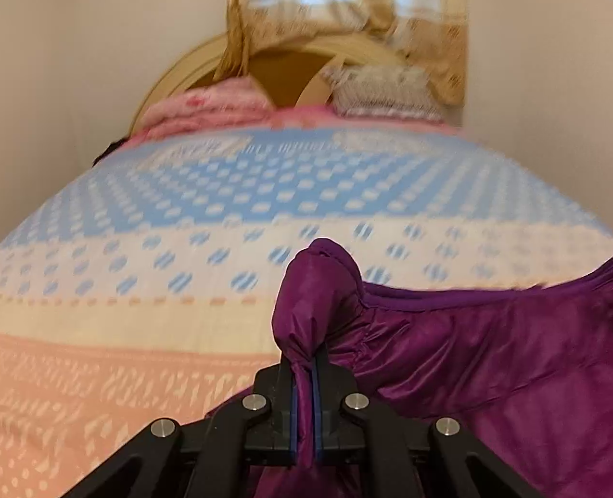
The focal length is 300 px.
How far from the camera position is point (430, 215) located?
1.524 ft

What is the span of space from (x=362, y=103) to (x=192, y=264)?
1.265 m

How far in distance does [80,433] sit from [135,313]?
150mm

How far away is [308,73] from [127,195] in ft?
4.298

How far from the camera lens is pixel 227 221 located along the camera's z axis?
0.447 metres

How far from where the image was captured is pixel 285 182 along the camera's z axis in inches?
22.63

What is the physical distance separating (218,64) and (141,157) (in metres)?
0.935

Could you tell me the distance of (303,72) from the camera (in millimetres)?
1465

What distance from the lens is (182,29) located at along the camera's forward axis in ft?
4.237

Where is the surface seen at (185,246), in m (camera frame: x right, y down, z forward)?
(-0.169, -0.005, 0.390)

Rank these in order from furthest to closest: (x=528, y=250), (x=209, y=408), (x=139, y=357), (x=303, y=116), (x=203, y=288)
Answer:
(x=303, y=116), (x=528, y=250), (x=203, y=288), (x=139, y=357), (x=209, y=408)

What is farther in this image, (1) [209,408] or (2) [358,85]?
(2) [358,85]

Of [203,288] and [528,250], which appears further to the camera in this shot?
[528,250]

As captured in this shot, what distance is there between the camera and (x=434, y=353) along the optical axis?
15.4 cm

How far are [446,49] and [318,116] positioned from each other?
1.025 meters

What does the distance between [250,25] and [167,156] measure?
1.064m

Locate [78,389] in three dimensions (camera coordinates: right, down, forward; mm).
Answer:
(-215, 129, 193)

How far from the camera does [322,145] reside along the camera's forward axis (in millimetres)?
820

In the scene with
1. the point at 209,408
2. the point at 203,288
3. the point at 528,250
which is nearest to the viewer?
the point at 209,408

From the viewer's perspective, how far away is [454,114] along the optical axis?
1615 millimetres

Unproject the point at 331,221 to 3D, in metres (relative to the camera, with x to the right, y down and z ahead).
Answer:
(0.038, -0.041, 0.441)

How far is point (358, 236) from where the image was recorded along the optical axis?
15.98 inches

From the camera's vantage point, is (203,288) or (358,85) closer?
(203,288)
